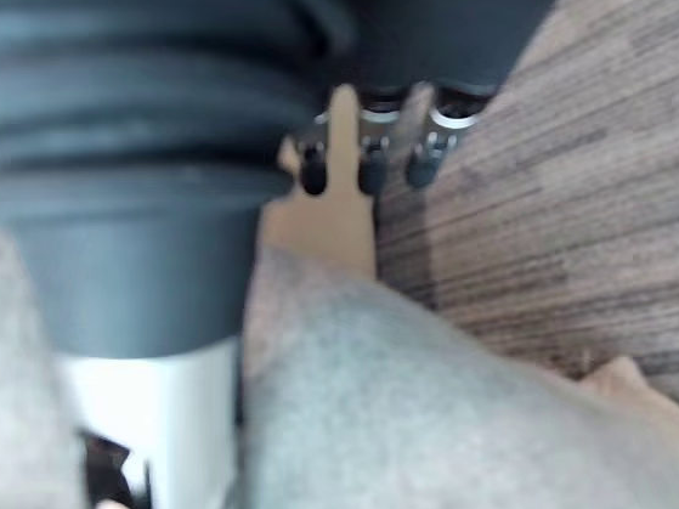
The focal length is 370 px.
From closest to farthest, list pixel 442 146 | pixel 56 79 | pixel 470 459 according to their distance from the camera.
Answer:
pixel 56 79
pixel 470 459
pixel 442 146

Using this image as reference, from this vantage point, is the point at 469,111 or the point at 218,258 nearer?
the point at 218,258

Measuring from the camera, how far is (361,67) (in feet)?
0.24

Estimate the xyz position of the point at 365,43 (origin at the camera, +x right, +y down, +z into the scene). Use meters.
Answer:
(0.004, -0.037, 0.067)

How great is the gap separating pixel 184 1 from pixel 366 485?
9.0cm

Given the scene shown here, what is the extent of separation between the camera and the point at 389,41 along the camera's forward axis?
2.74 inches

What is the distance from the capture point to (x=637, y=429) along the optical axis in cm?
11.8

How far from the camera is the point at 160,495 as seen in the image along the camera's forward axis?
0.06 metres

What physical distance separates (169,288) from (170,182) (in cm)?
1.5

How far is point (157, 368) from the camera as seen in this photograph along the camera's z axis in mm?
53

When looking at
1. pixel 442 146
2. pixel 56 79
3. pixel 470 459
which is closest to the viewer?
pixel 56 79

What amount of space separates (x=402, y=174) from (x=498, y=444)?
0.39 meters

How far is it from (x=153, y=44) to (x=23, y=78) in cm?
1.4

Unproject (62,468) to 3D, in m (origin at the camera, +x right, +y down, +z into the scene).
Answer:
(-0.073, 0.056, 0.087)

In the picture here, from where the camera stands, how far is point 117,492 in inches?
2.22

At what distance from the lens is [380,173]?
0.15 meters

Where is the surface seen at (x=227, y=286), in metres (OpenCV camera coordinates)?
(-0.017, 0.005, 0.054)

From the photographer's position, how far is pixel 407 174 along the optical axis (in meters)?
0.15

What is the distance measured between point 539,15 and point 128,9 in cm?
6.7

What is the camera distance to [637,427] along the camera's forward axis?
0.12 meters

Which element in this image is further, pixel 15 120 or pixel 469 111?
pixel 469 111

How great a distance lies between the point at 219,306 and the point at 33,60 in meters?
0.04

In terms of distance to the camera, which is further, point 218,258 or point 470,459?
point 470,459
